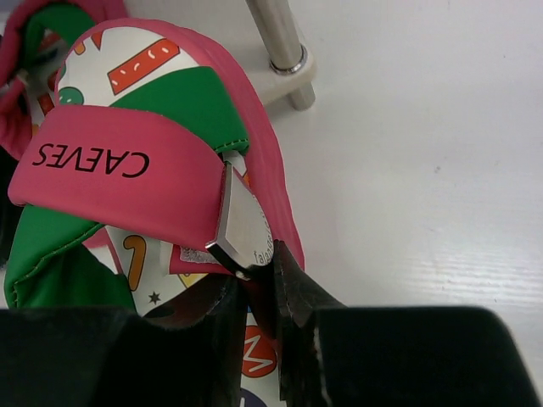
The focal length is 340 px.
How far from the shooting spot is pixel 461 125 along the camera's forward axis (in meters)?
0.278

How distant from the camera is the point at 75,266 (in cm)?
13.3

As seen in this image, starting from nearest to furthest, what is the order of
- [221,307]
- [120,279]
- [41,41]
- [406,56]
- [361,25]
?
[221,307]
[120,279]
[41,41]
[406,56]
[361,25]

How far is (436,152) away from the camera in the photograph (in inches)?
11.01

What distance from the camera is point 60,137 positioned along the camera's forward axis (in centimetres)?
11.8

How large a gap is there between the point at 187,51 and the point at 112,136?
0.224 feet

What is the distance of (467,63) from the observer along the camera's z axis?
0.289 meters

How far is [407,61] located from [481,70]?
0.061 m

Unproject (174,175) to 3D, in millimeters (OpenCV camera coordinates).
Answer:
(-32, -10, 109)

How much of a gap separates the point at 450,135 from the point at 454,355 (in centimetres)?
29.1

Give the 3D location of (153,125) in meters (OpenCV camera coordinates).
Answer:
(-0.042, -0.028, 0.117)

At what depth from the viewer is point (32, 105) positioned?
0.901 feet

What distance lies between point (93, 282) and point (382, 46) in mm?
309

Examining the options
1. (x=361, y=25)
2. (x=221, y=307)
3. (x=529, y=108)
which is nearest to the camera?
(x=221, y=307)

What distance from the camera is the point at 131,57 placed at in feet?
0.524

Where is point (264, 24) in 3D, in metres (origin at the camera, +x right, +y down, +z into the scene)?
(-0.006, -0.118, 0.216)

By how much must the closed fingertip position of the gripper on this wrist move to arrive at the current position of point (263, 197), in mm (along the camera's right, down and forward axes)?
(1, -23, 4)

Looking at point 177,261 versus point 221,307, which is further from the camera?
point 177,261

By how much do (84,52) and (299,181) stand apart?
7.57 inches

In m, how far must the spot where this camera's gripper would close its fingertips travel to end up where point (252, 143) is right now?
0.049

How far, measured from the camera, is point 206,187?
11.3cm

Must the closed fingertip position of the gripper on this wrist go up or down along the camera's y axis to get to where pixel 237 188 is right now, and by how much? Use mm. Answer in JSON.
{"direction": "up", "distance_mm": 25}

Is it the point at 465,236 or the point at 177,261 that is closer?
the point at 177,261

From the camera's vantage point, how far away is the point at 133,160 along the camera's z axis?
4.33 inches

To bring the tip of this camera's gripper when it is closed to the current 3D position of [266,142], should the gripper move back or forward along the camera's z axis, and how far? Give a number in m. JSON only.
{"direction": "forward", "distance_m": 0.020}

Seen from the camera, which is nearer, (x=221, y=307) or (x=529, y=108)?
(x=221, y=307)

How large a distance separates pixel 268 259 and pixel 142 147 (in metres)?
0.056
